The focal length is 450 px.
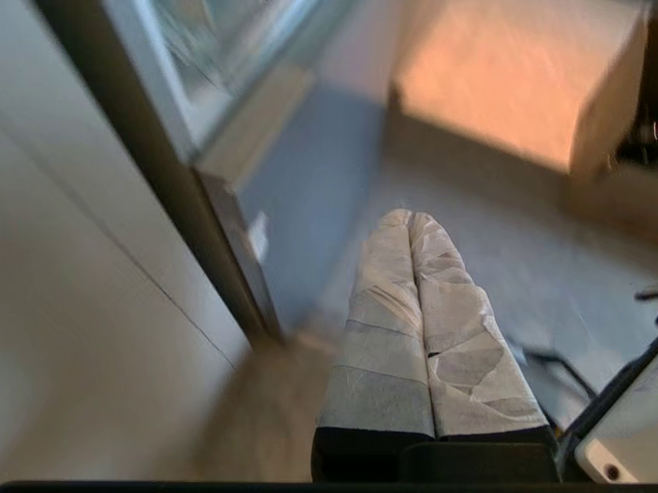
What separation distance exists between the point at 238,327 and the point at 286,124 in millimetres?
520

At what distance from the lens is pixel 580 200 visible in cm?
137.7

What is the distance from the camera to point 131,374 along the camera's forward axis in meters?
0.604

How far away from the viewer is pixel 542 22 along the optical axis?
1.774 m

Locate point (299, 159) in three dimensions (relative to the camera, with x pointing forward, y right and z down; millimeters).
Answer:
(672, -43, -129)

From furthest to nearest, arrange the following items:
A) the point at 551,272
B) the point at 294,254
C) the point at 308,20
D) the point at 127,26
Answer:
1. the point at 551,272
2. the point at 294,254
3. the point at 308,20
4. the point at 127,26

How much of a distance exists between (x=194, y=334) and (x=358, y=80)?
0.540m

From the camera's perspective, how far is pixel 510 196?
142.4cm

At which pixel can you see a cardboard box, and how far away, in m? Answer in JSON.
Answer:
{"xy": [520, 75], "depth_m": 1.651}

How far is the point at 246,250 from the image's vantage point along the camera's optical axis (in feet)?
2.114

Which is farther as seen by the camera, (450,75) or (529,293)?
(450,75)

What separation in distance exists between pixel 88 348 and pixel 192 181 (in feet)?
0.700

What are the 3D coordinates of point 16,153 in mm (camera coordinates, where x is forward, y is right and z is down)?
(343, -224, -67)

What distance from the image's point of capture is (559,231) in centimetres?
136.6

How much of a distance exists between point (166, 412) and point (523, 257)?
107.0 centimetres

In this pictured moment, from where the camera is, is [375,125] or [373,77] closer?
[373,77]

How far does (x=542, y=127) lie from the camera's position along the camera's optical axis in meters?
1.541

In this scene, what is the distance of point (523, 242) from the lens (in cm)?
135.3
